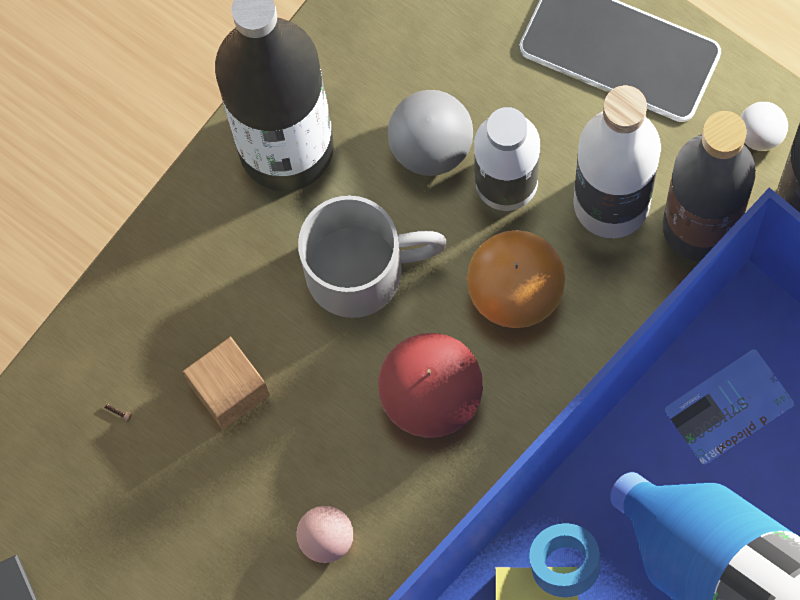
Prompt: What is the distance between the camera and the ball located at 430,132? In meters, please.
Response: 2.09 m

Prompt: What is the distance between the camera and point 550,291? In meters, please.
Response: 2.06 m

Prompt: What is the distance between the camera and point 673,308? In meters, please.
Response: 1.97 m

Prompt: What is the distance between the camera and point 293,559? In meters, please.
Response: 2.07 m

